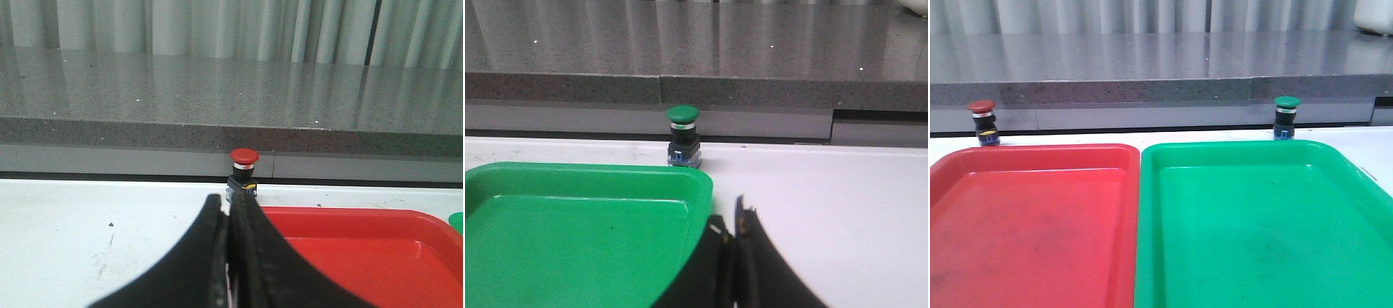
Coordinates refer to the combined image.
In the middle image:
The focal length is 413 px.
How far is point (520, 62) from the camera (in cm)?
56.2
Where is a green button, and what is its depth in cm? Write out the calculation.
Location: (684, 135)
Edge pixels: (671, 136), (699, 136)
Span in pixels = 699 - 671 = 28 px
Physical span ~ 3.4 cm
Depth = focal length * physical span / span in pixels = 413 * 3.4 / 28 = 50.1 cm
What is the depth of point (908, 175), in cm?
49.1
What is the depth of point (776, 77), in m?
0.52
